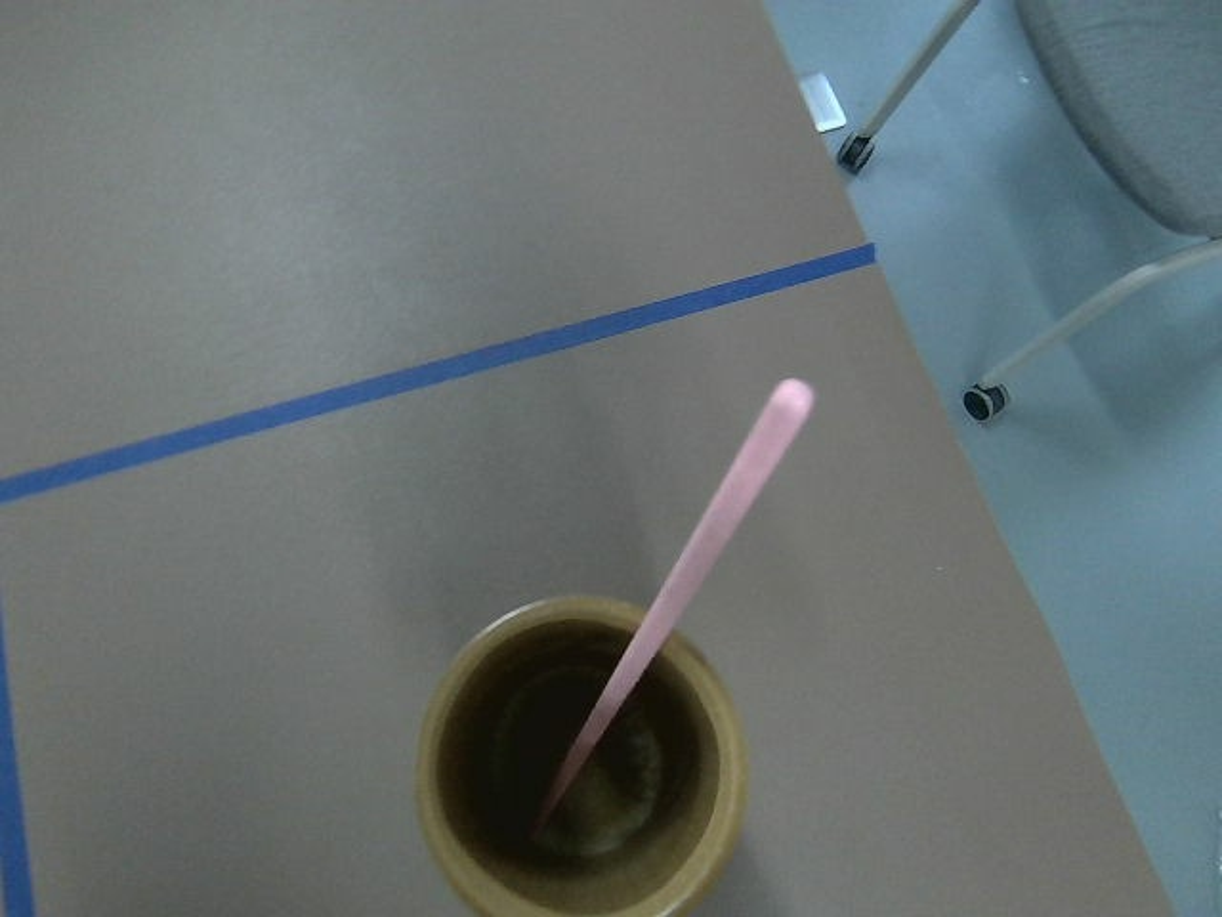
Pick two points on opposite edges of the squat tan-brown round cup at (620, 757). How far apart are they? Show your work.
True span ≈ 8.1 cm
Edges: (419, 757), (743, 757)
Span in pixels = 743 - 419 = 324 px
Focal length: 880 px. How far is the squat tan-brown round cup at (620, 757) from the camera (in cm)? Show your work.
Depth = focal length * true span / span in pixels = 880 * 8.1 / 324 = 22.0 cm
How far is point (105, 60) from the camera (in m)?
0.426
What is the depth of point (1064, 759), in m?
0.350
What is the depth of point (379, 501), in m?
0.368
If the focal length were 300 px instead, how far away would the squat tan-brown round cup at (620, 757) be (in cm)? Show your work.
Depth = focal length * true span / span in pixels = 300 * 8.1 / 324 = 7.5 cm
